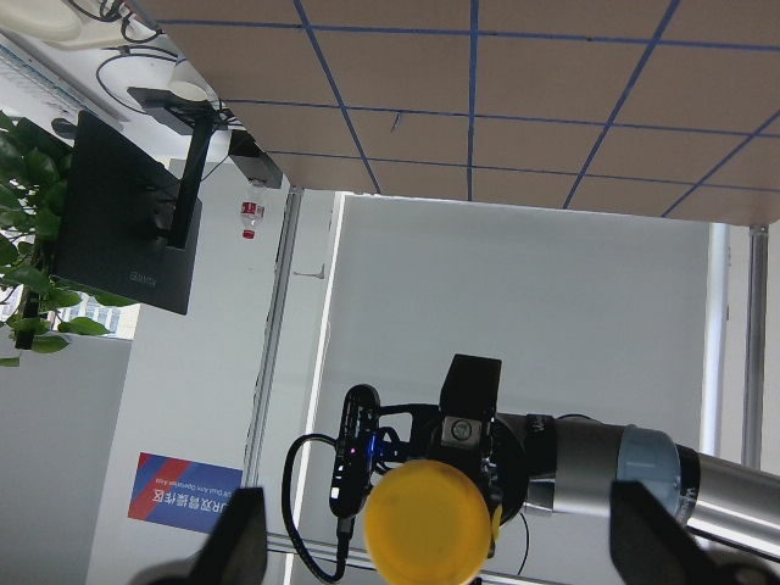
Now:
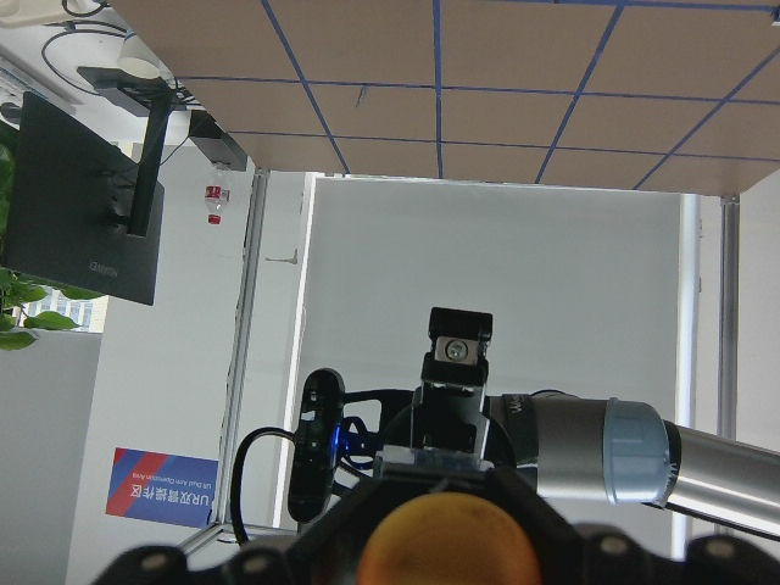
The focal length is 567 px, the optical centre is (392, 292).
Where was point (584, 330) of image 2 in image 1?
[608, 355]
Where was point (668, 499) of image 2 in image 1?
[687, 522]
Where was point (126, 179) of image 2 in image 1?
[168, 194]
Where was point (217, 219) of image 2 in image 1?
[251, 234]
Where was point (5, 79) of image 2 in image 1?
[60, 97]
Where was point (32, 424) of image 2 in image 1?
[61, 426]
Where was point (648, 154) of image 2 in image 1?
[678, 183]
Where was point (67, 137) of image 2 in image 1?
[117, 153]
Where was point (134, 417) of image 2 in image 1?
[160, 423]
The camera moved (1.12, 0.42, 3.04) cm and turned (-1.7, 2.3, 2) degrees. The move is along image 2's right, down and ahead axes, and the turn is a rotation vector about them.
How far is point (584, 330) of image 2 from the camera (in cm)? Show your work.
In image 1: (608, 355)
Lens distortion: small
With the camera's turn undone = (608, 355) rotated by (1.7, -2.3, -2) degrees = (584, 330)
Shift in x = 584 - 584 = 0 px, too small to triangulate
Depth ~ 247.4 cm
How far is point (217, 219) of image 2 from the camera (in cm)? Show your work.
In image 1: (251, 234)
Lens distortion: small
With the camera's turn undone = (251, 234) rotated by (1.7, -2.3, -2) degrees = (224, 222)
Shift in x = 224 - 217 = 7 px, too small to triangulate
Depth ~ 153.9 cm
